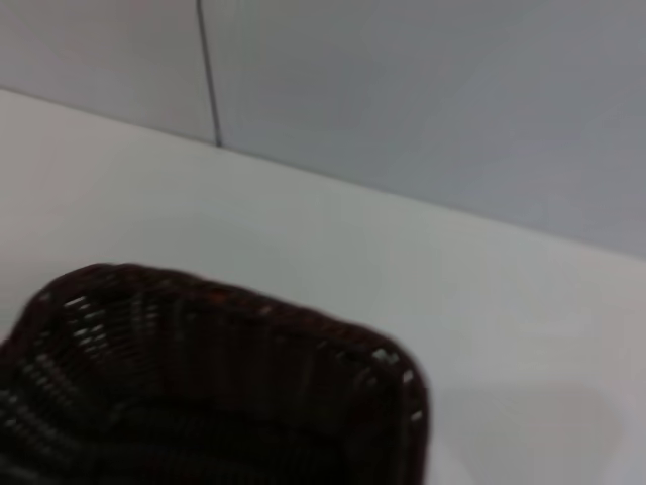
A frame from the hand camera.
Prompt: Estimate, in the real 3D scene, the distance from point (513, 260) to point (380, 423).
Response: It's about 19.4 centimeters.

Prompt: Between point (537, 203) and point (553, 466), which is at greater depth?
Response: I'd go with point (537, 203).

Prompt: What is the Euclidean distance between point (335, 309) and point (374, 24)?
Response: That's roughly 18.5 centimeters.

